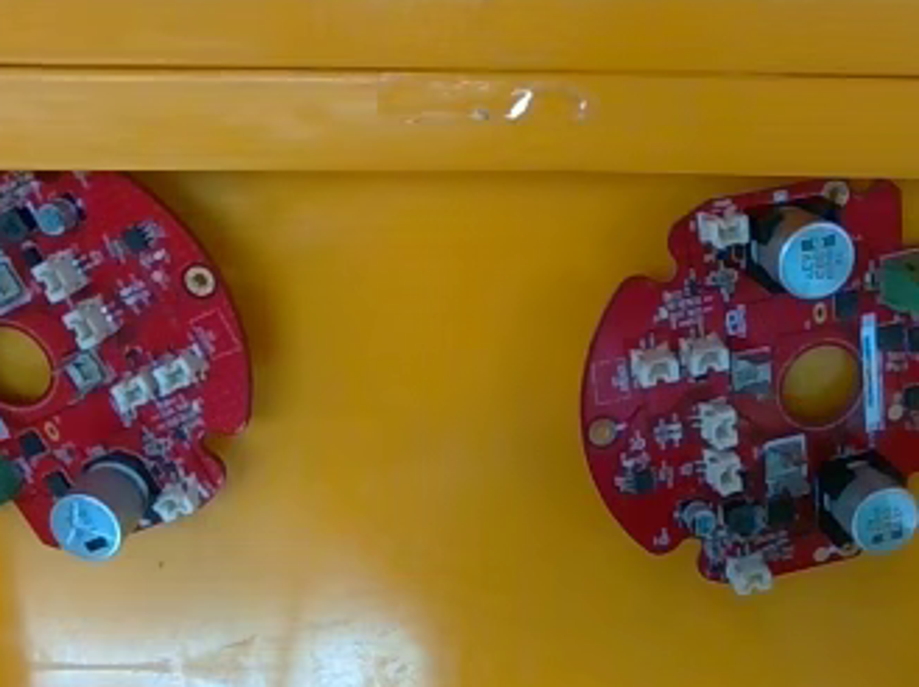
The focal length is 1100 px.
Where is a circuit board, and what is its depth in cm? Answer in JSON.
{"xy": [685, 409], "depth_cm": 23.4}
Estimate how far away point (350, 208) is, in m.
0.232
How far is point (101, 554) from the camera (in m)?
0.229
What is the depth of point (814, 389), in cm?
24.3
